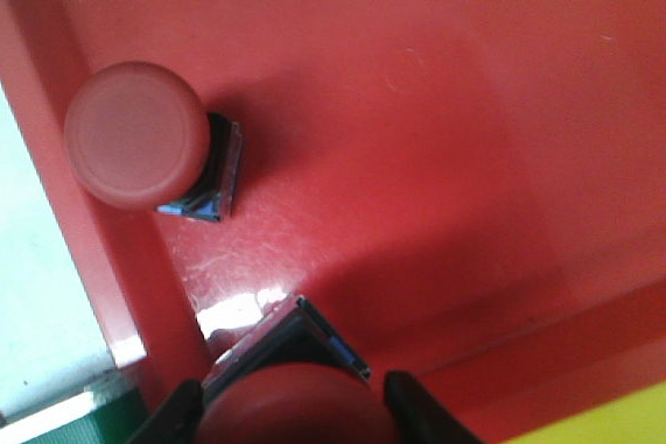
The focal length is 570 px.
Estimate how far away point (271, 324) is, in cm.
13.7
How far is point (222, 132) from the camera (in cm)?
19.0
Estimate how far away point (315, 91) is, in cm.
22.0
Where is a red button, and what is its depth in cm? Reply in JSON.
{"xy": [135, 122], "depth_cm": 14.7}
